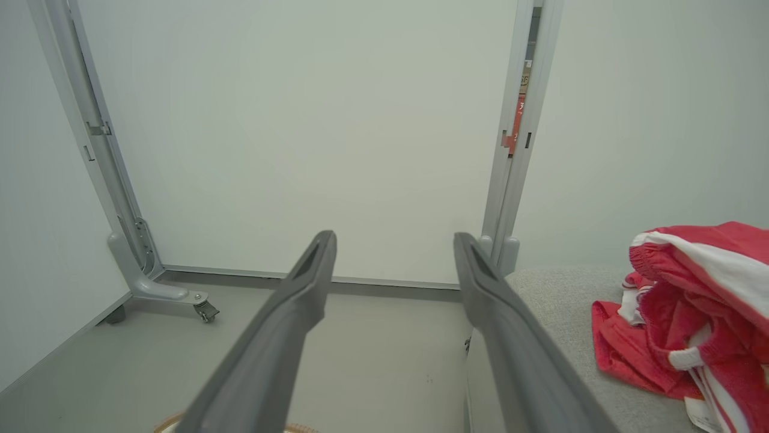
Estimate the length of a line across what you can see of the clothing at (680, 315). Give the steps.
Actual size: about 14.9 cm
Opposite edges: (680, 225), (680, 399)
Size in pixels = 399 - 225 = 174 px
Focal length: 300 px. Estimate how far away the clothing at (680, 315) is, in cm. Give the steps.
Depth = focal length * actual size / size in pixels = 300 * 14.9 / 174 = 25.7 cm
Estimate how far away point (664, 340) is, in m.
0.260
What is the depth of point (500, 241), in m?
0.763
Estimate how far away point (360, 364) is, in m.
0.681
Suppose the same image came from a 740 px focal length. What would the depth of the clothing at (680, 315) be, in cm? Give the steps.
Depth = focal length * actual size / size in pixels = 740 * 14.9 / 174 = 63.4 cm
